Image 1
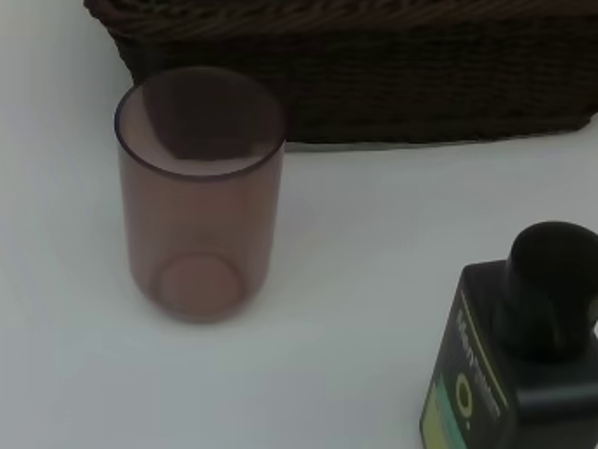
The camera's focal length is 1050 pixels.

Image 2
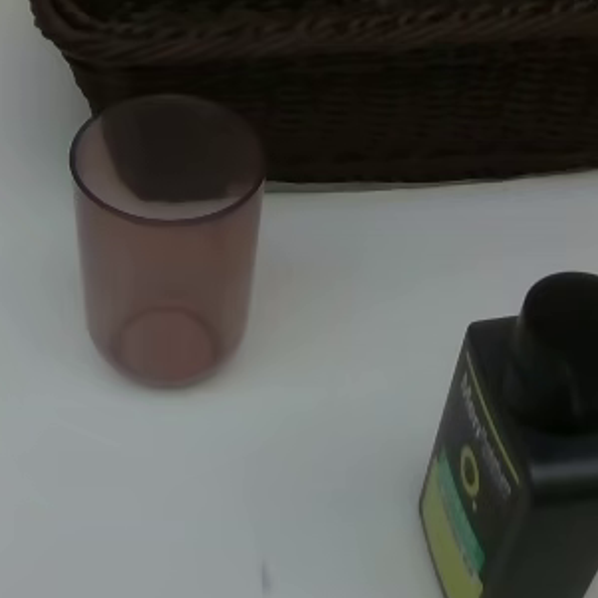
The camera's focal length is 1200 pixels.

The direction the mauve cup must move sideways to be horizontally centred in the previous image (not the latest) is right.
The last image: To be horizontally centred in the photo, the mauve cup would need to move right.
